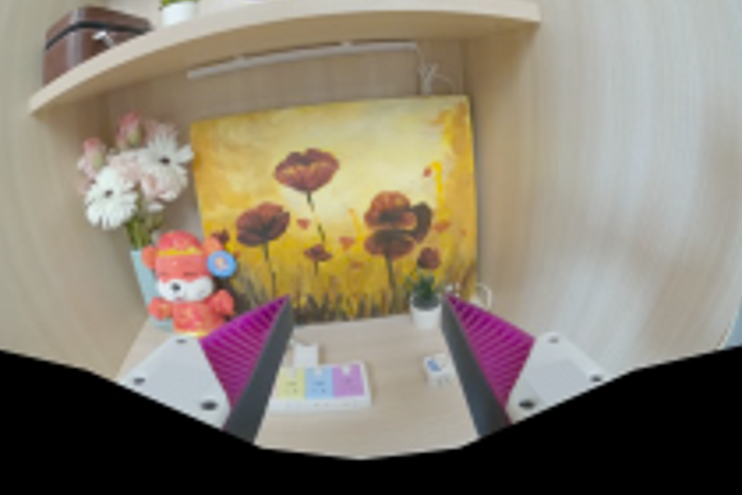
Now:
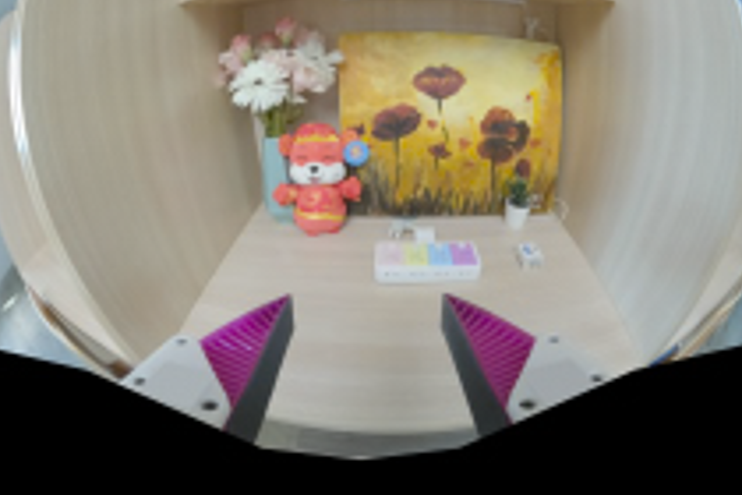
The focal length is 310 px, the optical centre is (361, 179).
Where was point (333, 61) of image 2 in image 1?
[182, 160]
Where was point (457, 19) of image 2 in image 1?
[329, 84]
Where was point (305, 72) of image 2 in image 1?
[149, 180]
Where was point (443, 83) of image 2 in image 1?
[311, 171]
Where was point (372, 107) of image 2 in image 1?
[233, 210]
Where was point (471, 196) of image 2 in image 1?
[366, 298]
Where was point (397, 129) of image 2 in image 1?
[264, 232]
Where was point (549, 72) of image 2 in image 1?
[454, 134]
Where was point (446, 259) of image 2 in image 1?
[326, 390]
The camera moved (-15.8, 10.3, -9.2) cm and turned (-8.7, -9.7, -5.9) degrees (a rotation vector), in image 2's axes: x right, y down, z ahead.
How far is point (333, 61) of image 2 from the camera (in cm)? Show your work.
Same point in image 1: (182, 160)
Lens distortion: too large to triangulate
Estimated depth ≈ 58.8 cm
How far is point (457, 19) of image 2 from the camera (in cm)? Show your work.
Same point in image 1: (329, 84)
Lens distortion: too large to triangulate
Estimated depth ≈ 59.0 cm
